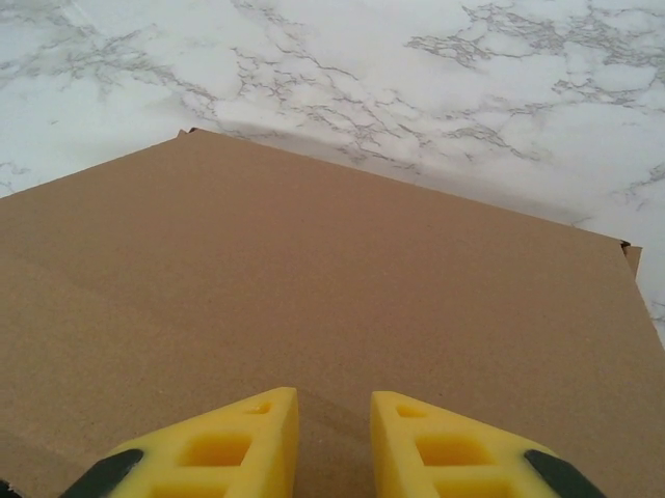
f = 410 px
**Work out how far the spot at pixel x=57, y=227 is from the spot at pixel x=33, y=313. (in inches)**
Roughly 2.1 in.

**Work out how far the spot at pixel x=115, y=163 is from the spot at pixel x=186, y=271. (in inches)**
Roughly 4.3 in.

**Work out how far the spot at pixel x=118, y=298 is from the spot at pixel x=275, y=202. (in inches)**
Roughly 3.6 in.

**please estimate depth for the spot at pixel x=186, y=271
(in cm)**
Roughly 16.4 cm.

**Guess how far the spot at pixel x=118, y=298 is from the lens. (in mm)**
Roughly 148 mm.

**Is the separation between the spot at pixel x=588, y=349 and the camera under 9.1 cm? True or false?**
False.

